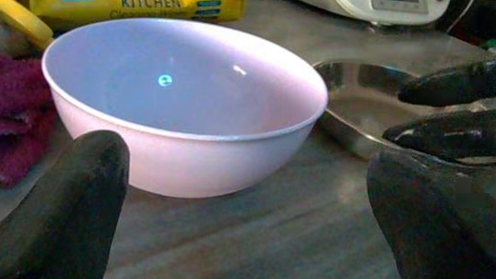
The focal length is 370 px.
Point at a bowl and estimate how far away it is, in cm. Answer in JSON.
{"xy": [213, 105], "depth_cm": 24.9}
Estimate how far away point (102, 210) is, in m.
0.081
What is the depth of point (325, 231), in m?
0.193
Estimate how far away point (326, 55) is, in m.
0.434
